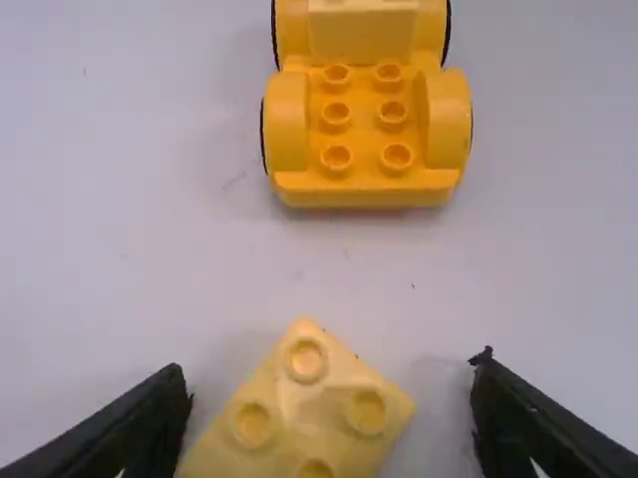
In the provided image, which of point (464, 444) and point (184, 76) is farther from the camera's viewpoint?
point (184, 76)

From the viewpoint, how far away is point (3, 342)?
10.9 cm

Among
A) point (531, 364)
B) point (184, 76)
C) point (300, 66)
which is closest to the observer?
point (531, 364)

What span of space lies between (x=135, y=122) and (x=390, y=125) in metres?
0.096

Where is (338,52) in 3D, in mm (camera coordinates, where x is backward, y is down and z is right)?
(-122, -60, 3)

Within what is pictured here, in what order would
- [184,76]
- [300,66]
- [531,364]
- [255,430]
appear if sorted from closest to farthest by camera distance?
[255,430] → [531,364] → [300,66] → [184,76]

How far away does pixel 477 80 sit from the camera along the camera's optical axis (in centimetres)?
14.9

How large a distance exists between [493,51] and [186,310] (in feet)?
0.495

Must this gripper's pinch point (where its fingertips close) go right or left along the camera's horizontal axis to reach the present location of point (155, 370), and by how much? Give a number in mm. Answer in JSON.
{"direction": "left", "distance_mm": 47}

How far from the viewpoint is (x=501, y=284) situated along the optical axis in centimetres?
11.3

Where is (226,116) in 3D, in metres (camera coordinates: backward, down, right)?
(-0.144, -0.047, -0.037)

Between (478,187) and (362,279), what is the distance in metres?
0.050

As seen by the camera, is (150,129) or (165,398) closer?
(165,398)

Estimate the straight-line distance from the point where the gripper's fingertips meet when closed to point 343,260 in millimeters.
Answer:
37

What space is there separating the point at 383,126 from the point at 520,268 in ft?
0.191

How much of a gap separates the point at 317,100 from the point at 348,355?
77mm

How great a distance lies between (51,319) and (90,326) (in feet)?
0.040

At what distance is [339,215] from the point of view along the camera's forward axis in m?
0.124

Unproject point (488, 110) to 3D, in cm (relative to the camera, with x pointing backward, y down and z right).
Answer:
(-14.2, -4.9, 5.9)

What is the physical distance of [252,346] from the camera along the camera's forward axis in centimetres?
10.7

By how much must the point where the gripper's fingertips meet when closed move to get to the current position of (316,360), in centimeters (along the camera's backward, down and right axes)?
(0.9, -0.8, -0.3)

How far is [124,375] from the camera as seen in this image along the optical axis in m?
0.104

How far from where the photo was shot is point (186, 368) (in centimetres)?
10.5

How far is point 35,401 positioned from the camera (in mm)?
102

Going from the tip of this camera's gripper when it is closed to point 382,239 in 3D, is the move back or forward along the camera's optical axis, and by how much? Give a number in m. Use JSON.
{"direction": "forward", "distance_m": 0.025}

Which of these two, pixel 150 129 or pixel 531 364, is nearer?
pixel 531 364

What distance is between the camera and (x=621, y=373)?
0.101 meters
